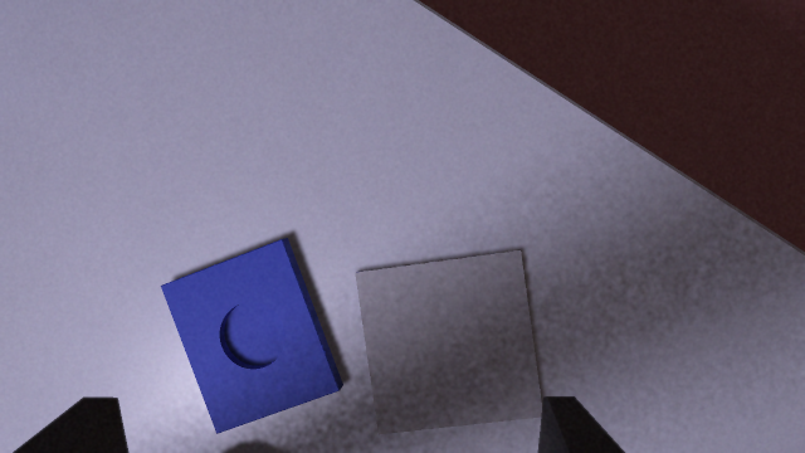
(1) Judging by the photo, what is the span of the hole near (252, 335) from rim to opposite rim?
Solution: 3.7 centimeters
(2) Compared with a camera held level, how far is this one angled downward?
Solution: 84 degrees
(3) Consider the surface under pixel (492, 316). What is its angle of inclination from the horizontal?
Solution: 0 degrees
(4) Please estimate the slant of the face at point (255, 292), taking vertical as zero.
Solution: 90 degrees
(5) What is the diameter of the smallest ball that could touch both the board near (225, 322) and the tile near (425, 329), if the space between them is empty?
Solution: 1.7 centimeters
